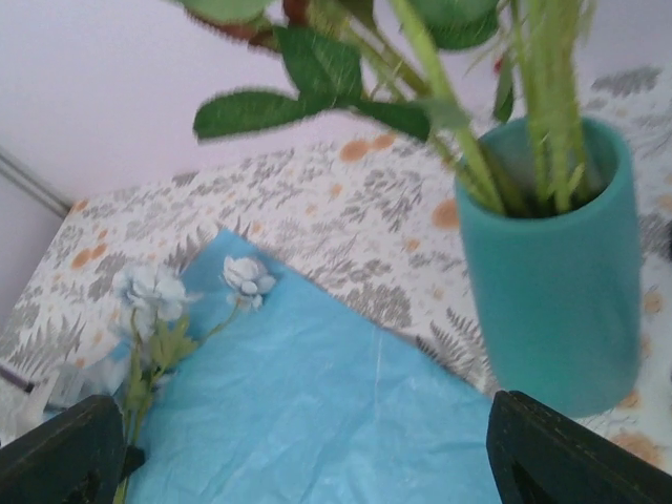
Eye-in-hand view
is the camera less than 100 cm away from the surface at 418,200 Yes.
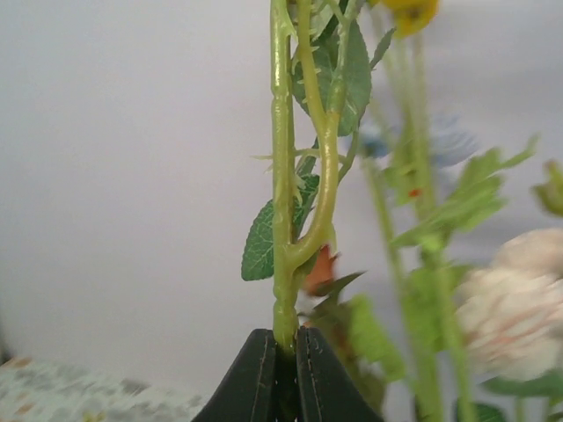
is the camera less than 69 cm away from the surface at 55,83 Yes.
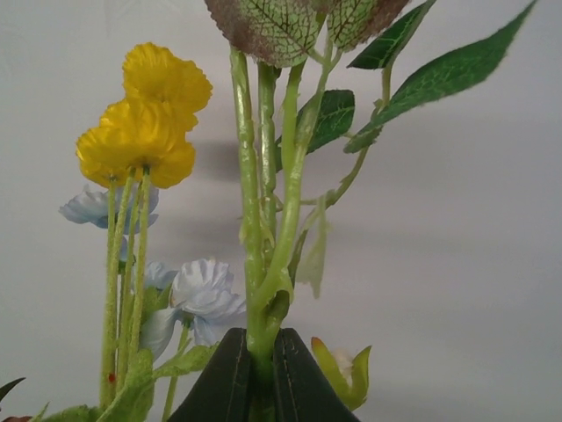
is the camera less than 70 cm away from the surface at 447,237 Yes.
